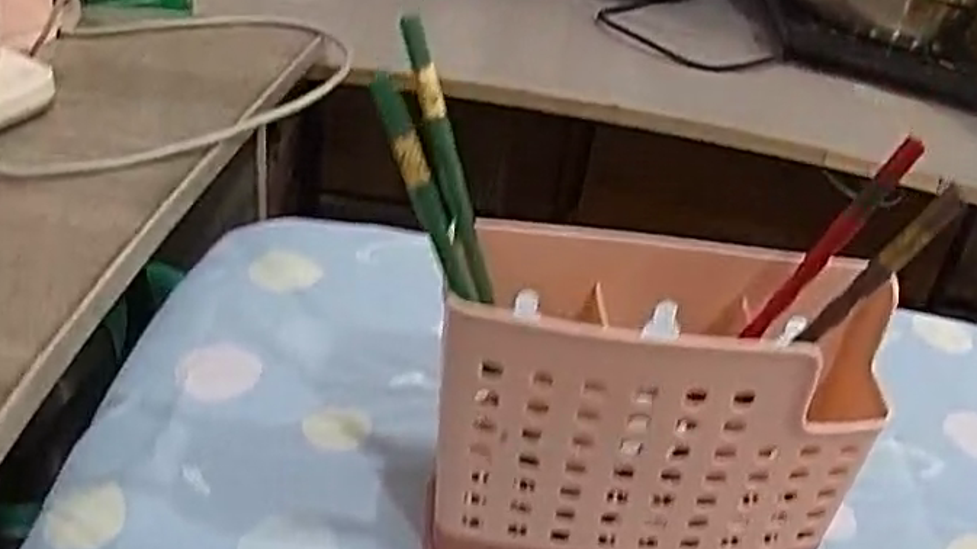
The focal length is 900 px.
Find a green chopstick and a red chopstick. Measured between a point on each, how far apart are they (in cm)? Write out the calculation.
Green chopstick: pixel (465, 222), depth ~ 29.4 cm
Red chopstick: pixel (876, 190), depth ~ 31.7 cm
Difference in the image plane ~ 15.3 cm
Depth difference = 31.7 - 29.4 = 2.3 cm
Total distance = sqrt(difference in the image plane**2 + depth difference**2) = sqrt(15.3**2 + 2.3**2) = 15.5 cm
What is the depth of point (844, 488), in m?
0.375
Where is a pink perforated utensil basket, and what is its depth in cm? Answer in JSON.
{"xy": [698, 459], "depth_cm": 34.5}
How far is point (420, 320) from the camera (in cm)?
53.0
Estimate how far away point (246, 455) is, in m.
0.424
